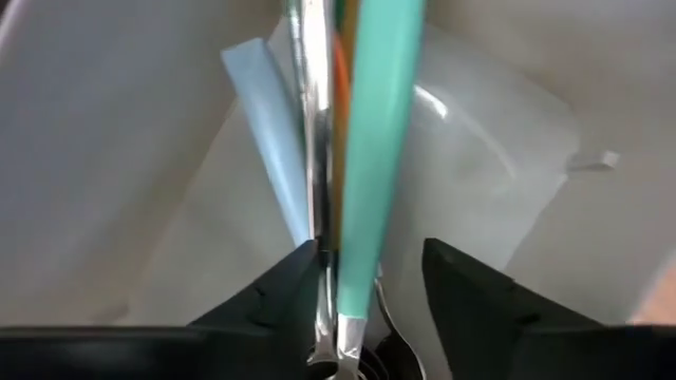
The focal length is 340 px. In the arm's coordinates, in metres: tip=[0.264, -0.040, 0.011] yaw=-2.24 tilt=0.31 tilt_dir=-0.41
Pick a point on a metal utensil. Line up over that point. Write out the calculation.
Metal utensil: pixel (312, 127)
Going straight down, the gripper lands at: (372, 252)
Offset right in the image ≈ -0.018 m
Offset up in the image ≈ 0.038 m
Image right, in the arm's axes = (cos(yaw), sin(yaw)) = (cos(-2.24), sin(-2.24)) = (-0.620, -0.784)
Image up, in the arm's axes = (-sin(yaw), cos(yaw)) = (0.784, -0.620)
Move = offset right * image right + offset up * image up = -0.018 * (-0.620, -0.784) + 0.038 * (0.784, -0.620) = (0.041, -0.009) m
Goal = tip + move = (0.264, -0.040) + (0.041, -0.009) = (0.305, -0.049) m
Length of the move = sqrt(0.041^2 + (-0.009)^2) = 0.042 m
Lined up to begin with (within 0.02 m)? 0.042 >= 0.02, so no
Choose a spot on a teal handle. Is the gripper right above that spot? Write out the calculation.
Teal handle: pixel (371, 158)
Going straight down, the gripper lands at: (372, 252)
Offset right in the image ≈ -0.001 m
Offset up in the image ≈ 0.029 m
Image right, in the arm's axes = (cos(yaw), sin(yaw)) = (cos(-2.24), sin(-2.24)) = (-0.620, -0.784)
Image up, in the arm's axes = (-sin(yaw), cos(yaw)) = (0.784, -0.620)
Move = offset right * image right + offset up * image up = -0.001 * (-0.620, -0.784) + 0.029 * (0.784, -0.620) = (0.023, -0.017) m
Goal = tip + move = (0.264, -0.040) + (0.023, -0.017) = (0.287, -0.057) m
Length of the move = sqrt(0.023^2 + (-0.017)^2) = 0.029 m
Lined up (within 0.02 m)? 0.029 >= 0.02, so no
